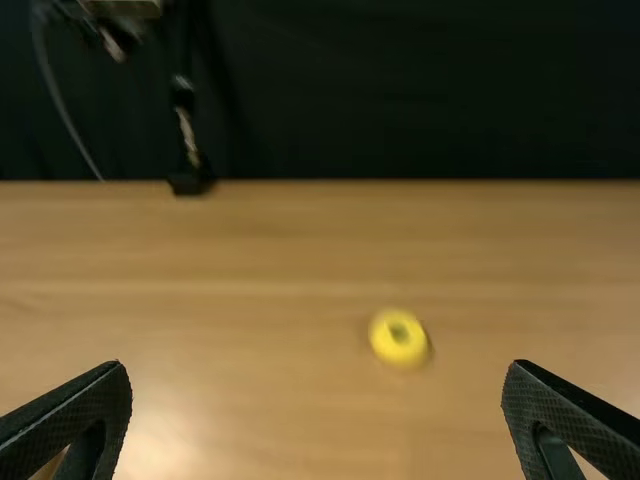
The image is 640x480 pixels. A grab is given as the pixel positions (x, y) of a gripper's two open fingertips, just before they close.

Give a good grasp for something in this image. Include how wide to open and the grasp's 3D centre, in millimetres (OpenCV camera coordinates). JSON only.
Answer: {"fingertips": [[358, 336], [436, 352]], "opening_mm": 69, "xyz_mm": [74, 91, 345]}

